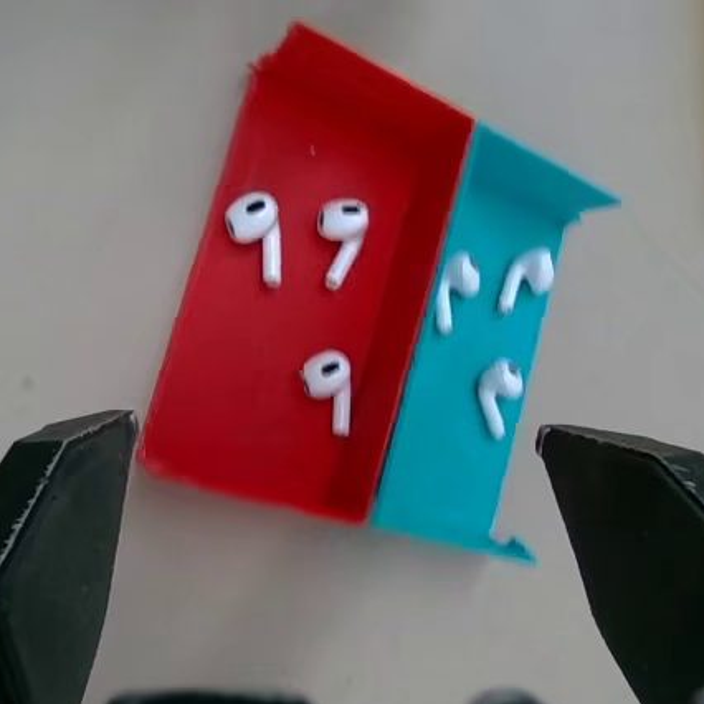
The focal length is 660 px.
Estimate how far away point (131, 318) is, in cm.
21.9
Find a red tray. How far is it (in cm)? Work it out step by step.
Location: (331, 128)
Endpoints: (201, 242), (425, 304)
Size in the image = sqrt((425 - 201)^2 + (304 - 242)^2) = 232 px
Actual size ≈ 8.1 cm
Depth = focal length * actual size / size in the image = 660 * 8.1 / 232 = 23.0 cm
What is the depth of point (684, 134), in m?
0.309
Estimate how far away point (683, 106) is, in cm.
30.9
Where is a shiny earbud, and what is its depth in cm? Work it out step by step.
Location: (328, 371)
Endpoints: (307, 394), (348, 392)
Size in the image = sqrt((348 - 307)^2 + (394 - 392)^2) = 41 px
Actual size ≈ 1.6 cm
Depth = focal length * actual size / size in the image = 660 * 1.6 / 41 = 25.8 cm
